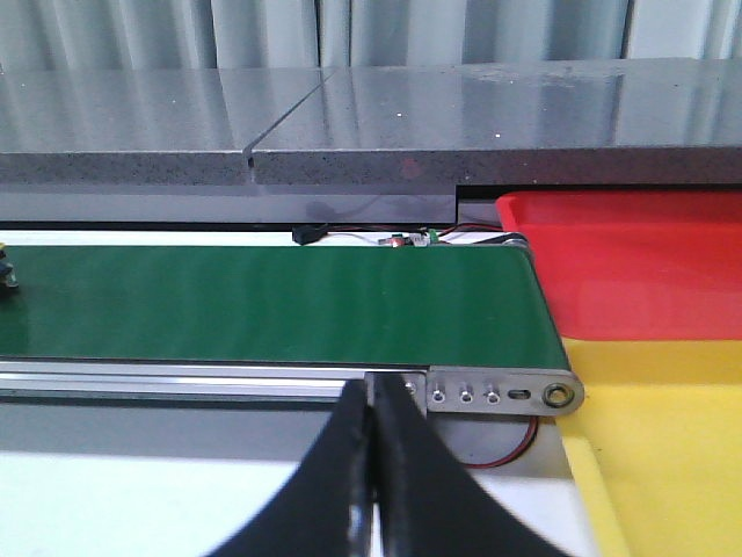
- remaining stroke from the gripper tips to the yellow plastic tray at (653, 440) (centimeters): 18.8
- the yellow plastic tray at (653, 440) left-right offset from the jaws (centimeters; use signs: + is right): +16.6
- up/down move to align with the yellow plastic tray at (653, 440) (tool frame) (centimeters; use signs: + is down): +14.7
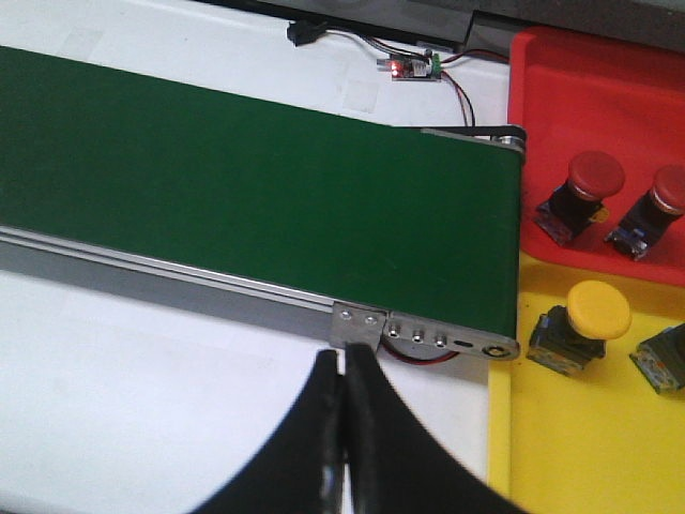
- remaining stroke from the gripper tips to the red-capped push button at (595, 174) (centimeters): 26.6
- the red-capped push button at (595, 174) left-right offset from the jaws (centimeters; use signs: + is right): +17.3
- up/down move to align with the yellow tray at (589, 443) (tool frame) (centimeters; use signs: + is down): +17.4
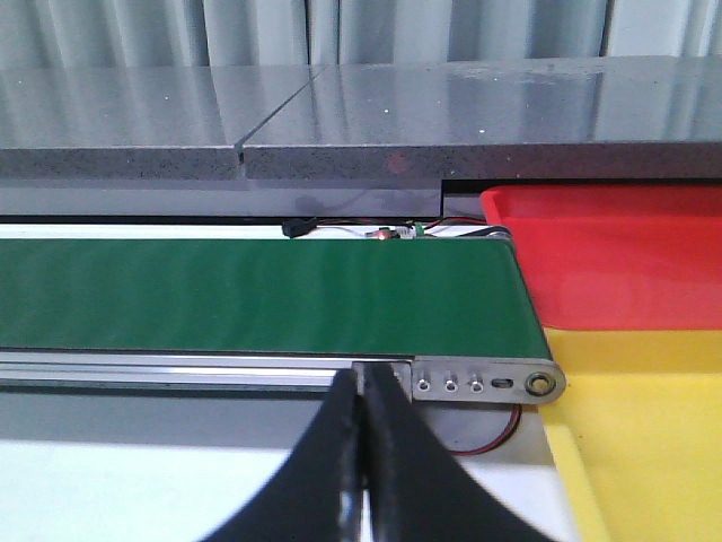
- remaining stroke from the gripper tips to the yellow plastic tray at (635, 422) (centimeters): 19.3
- the yellow plastic tray at (635, 422) left-right offset from the jaws (centimeters; count right as positive): +16.8
- up/down move to align with the yellow plastic tray at (635, 422) (tool frame) (centimeters; use signs: + is down): +14.7
